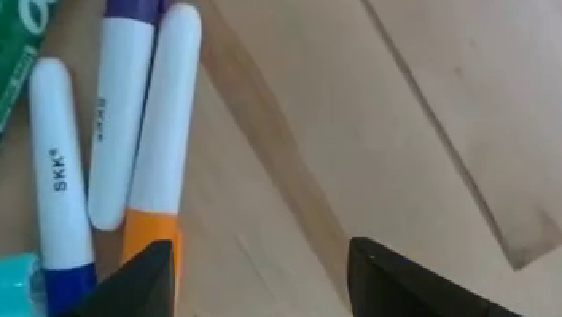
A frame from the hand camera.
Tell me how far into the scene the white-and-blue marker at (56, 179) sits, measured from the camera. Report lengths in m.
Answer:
About 0.119 m
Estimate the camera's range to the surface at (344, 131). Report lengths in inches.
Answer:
About 5.5 in
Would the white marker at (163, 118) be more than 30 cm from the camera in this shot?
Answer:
Nope
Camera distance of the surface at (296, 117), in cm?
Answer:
About 13.7 cm
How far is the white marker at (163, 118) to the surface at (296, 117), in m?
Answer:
About 0.035 m
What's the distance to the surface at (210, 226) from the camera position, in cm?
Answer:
About 13.4 cm
